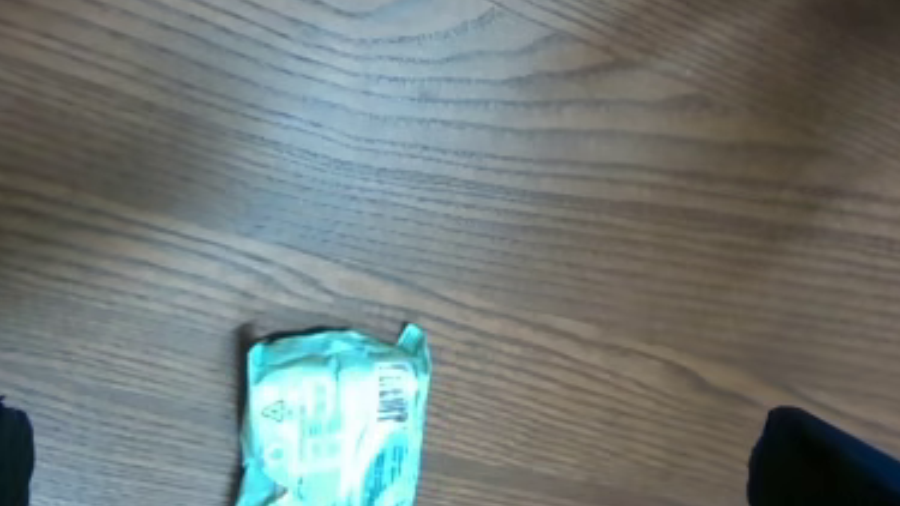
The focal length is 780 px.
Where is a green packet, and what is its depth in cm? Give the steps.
Position in the image: (334, 423)
Endpoints: (244, 451), (418, 467)
Apparent span = √((418 − 244)² + (467 − 451)²) = 175 px
Actual span ≈ 7.1 cm
Distance = focal length × actual span / apparent span = 780 × 7.1 / 175 = 31.6 cm
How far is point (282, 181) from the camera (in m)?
0.312
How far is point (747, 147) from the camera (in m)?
0.372
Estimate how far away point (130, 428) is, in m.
0.307
